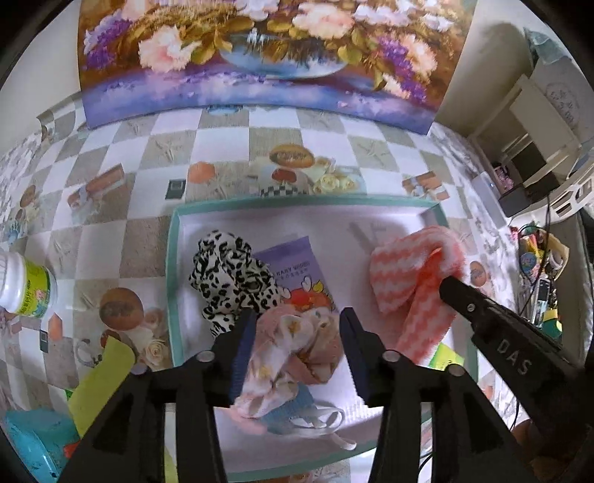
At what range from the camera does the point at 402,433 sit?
42mm

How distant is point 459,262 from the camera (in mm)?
137

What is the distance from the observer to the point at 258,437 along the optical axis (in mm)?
147

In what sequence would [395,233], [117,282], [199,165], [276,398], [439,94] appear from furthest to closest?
[439,94]
[395,233]
[199,165]
[117,282]
[276,398]

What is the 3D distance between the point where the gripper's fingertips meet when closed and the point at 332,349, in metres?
0.041

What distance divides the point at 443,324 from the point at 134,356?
254mm

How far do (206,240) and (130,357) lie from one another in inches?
4.98

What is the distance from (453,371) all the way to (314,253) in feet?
0.530

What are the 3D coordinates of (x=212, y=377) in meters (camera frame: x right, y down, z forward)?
(-0.030, 0.044, 0.069)

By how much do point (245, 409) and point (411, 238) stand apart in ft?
0.571

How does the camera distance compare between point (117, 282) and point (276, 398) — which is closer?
point (276, 398)

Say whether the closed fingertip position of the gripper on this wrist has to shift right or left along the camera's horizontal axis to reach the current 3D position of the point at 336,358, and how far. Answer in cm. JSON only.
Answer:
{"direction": "right", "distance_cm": 2.9}

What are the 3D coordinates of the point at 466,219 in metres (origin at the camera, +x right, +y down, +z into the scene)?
(0.276, -0.058, 0.291)

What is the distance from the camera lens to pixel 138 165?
0.205m

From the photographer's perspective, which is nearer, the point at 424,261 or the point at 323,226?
the point at 424,261

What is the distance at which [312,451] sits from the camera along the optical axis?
0.149 meters

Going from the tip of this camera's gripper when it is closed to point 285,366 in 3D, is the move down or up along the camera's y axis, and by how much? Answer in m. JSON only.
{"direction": "down", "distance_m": 0.038}

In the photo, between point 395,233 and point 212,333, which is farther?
point 395,233

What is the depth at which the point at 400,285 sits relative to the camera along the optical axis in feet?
0.556

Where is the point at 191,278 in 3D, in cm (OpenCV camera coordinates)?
(-7.6, 1.7, 15.3)

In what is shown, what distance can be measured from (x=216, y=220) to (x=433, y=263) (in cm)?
18.5

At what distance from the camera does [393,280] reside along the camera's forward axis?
17.4cm

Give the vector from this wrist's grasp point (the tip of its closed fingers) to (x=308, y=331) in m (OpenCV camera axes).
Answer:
(0.008, 0.014, 0.009)

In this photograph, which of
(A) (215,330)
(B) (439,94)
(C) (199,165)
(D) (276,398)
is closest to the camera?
(D) (276,398)

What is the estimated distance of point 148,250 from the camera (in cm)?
18.2

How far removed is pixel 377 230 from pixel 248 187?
143 mm

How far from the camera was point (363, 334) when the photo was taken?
92mm
